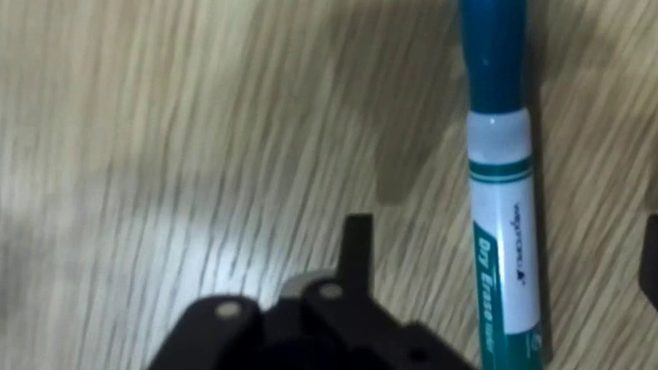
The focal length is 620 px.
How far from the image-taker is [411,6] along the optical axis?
5.91 inches

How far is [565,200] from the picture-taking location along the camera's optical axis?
0.545 feet

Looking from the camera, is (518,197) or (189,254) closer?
(518,197)

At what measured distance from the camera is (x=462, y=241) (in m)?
0.174

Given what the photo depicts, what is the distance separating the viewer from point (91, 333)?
197mm

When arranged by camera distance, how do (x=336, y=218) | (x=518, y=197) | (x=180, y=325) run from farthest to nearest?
(x=336, y=218)
(x=518, y=197)
(x=180, y=325)

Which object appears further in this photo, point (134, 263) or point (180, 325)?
point (134, 263)

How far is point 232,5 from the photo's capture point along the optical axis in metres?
0.154

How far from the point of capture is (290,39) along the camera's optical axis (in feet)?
0.512

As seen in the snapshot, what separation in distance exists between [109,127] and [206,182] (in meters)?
0.029

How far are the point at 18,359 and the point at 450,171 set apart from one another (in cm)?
14.6

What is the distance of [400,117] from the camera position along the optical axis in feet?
0.528

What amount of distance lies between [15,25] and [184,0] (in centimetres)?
4.3

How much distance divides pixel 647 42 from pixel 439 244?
0.252ft

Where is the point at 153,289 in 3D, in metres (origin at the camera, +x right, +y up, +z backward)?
(-0.051, -0.031, -0.189)

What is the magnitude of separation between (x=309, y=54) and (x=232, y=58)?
0.065 ft

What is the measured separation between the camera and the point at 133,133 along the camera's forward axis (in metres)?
0.170

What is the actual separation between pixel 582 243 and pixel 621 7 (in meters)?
0.066

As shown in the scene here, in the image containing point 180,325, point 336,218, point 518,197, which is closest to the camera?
point 180,325

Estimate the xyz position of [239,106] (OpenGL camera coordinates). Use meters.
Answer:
(-0.023, 0.021, -0.164)

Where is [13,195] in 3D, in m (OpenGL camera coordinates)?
(-0.086, -0.003, -0.181)

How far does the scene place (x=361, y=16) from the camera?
0.152m
